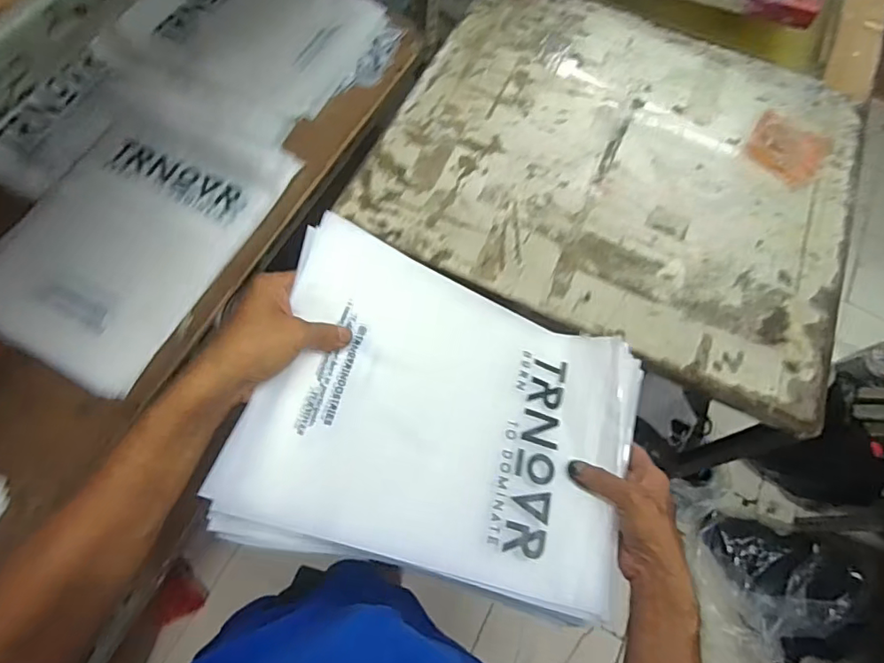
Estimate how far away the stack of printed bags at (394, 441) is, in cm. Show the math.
Edge pixels: (220, 449), (609, 611)
Physical size ≈ 36.9 cm
Size in pixels = √((609 − 220)² + (611 − 449)²) = 421 px
Focal length ≈ 540 px
Depth = focal length × physical size ÷ size in pixels = 540 × 36.9 ÷ 421 = 47.3 cm
